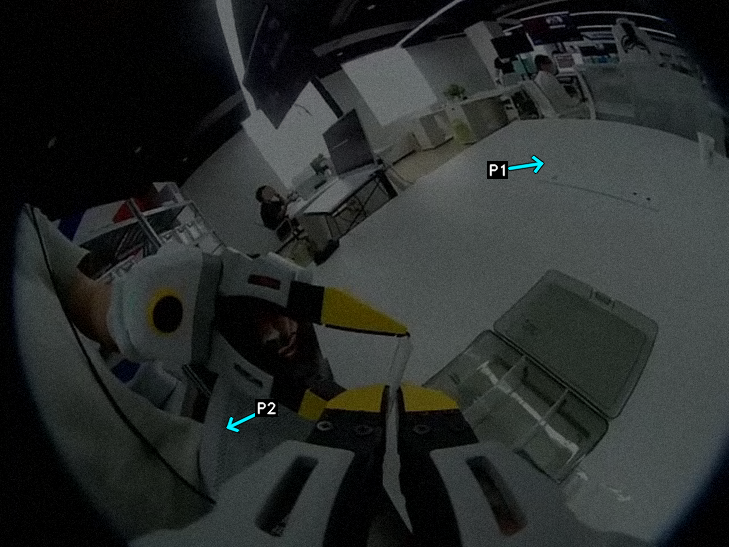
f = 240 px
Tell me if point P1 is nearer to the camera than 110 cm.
yes
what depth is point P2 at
18.9 cm
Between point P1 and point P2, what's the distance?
79.9 cm
